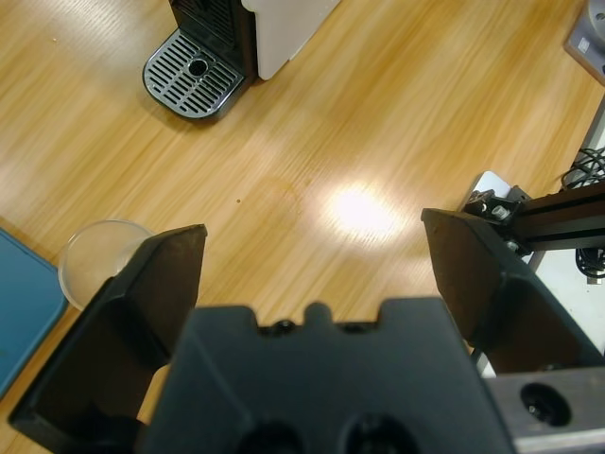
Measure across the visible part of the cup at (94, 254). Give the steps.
Physical span ≈ 6.7 cm
Edges: (61, 289), (128, 220)
Apparent span = √((128 − 61)² + (289 − 220)²) = 96 px
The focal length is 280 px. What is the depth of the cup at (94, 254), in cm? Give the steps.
Depth = focal length × physical span / apparent span = 280 × 6.7 / 96 = 19.5 cm
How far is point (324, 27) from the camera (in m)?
0.34
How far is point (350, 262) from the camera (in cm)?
31.9
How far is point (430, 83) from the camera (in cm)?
35.3
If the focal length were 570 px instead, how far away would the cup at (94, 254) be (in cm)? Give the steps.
Depth = focal length × physical span / apparent span = 570 × 6.7 / 96 = 39.8 cm
